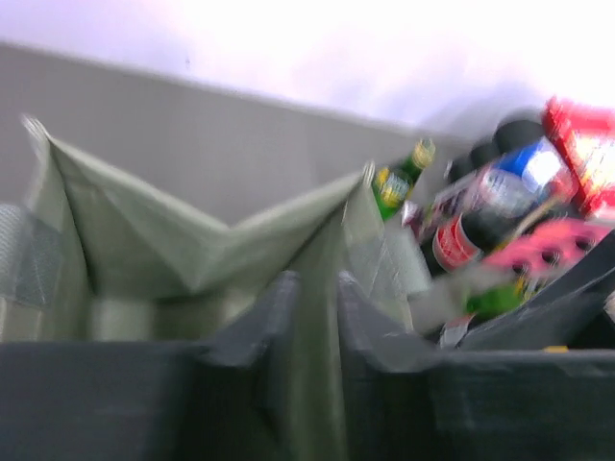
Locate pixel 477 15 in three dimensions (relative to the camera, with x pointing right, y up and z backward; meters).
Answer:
(0.234, 0.307, -0.528)

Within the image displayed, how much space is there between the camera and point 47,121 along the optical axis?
48.8 centimetres

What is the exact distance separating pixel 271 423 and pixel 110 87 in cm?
60.6

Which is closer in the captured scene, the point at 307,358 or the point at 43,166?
the point at 43,166

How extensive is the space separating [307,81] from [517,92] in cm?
38.7

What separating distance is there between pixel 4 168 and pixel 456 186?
58.2cm

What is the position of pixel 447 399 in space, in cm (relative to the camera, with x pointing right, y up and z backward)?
(1.1, -1.4, -3.1)

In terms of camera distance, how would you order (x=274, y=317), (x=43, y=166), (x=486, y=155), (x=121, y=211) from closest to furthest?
(x=274, y=317), (x=43, y=166), (x=121, y=211), (x=486, y=155)

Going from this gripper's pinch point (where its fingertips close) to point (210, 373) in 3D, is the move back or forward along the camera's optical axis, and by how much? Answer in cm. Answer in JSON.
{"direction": "back", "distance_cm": 10.8}

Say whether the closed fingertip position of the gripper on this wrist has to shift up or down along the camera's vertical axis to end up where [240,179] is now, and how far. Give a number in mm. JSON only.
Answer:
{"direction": "up", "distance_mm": 96}

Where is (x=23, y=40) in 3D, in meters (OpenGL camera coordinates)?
(-0.401, 0.264, -0.516)

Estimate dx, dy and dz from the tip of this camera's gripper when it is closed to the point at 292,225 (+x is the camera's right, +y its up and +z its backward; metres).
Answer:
(-0.016, 0.024, -0.131)

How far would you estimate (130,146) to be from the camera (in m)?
0.515

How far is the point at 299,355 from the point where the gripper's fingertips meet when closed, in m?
0.189

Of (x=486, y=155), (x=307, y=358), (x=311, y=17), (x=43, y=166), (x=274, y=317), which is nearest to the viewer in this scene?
(x=274, y=317)

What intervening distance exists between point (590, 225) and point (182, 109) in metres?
0.618

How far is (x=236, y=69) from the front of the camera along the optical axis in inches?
23.13

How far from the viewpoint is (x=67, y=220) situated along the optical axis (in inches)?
9.12

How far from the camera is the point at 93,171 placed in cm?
21.7

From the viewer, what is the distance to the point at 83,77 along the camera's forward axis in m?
0.532

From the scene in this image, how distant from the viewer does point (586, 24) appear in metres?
0.555

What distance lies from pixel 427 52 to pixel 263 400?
637 mm

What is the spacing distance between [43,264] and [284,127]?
0.484 m

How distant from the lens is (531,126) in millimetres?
568

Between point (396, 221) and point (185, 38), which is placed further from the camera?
point (396, 221)

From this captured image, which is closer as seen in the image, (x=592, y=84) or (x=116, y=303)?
(x=116, y=303)

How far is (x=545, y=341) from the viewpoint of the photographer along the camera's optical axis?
0.825 ft
